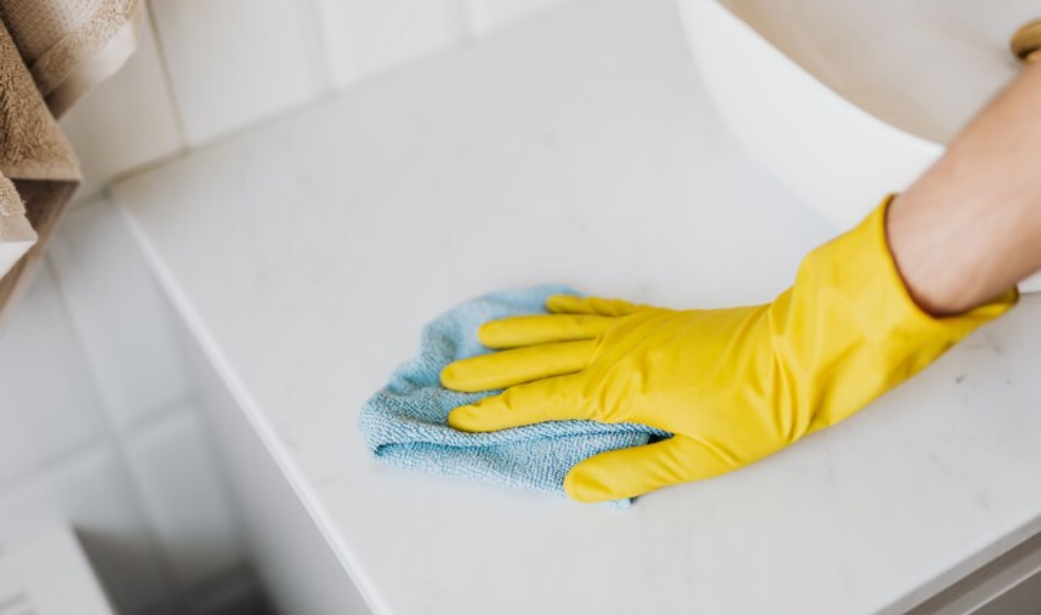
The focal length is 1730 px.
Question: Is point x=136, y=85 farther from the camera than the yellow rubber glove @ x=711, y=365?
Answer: Yes.

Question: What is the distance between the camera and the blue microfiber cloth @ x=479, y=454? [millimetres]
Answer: 819

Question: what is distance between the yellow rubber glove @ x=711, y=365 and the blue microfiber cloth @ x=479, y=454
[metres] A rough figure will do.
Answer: 0.12

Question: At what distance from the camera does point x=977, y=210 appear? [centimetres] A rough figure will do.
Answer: 74

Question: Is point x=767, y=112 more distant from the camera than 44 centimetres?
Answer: Yes.

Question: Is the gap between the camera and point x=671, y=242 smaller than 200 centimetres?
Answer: Yes.

